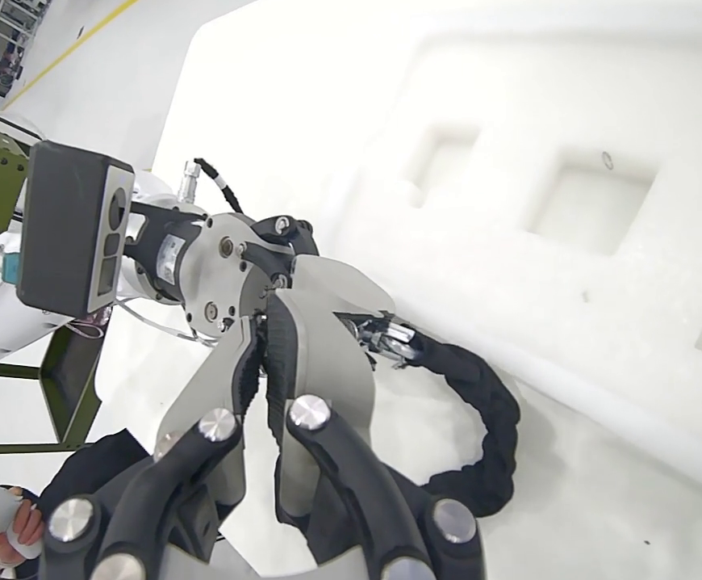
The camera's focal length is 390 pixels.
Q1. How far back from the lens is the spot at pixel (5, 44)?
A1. 3.907 meters.

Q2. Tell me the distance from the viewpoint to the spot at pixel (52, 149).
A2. 0.130 meters.

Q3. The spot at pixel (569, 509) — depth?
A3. 0.228 meters.

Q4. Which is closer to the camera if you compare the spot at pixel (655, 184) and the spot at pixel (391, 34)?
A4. The spot at pixel (655, 184).

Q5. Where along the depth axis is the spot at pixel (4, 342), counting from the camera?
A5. 0.261 meters.

